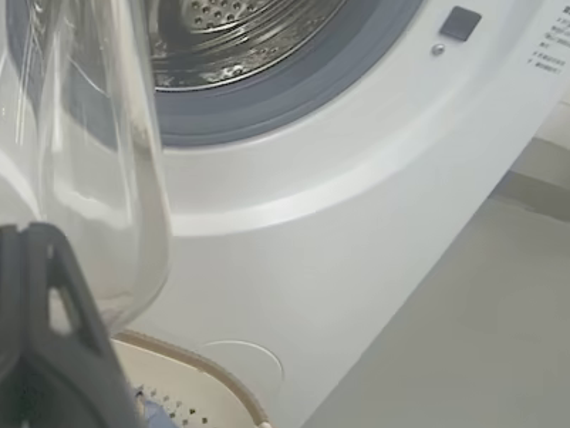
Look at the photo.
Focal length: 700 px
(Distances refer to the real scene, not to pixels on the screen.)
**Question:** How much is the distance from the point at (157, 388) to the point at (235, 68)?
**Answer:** roughly 291 mm

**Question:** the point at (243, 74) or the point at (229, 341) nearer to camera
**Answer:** the point at (243, 74)

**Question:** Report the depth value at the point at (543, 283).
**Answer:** roughly 1448 mm

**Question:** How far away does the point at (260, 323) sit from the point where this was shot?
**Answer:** roughly 686 mm

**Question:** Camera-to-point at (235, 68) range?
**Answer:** roughly 561 mm

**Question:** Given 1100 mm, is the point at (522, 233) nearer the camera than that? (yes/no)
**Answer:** no

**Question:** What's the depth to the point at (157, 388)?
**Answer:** roughly 639 mm

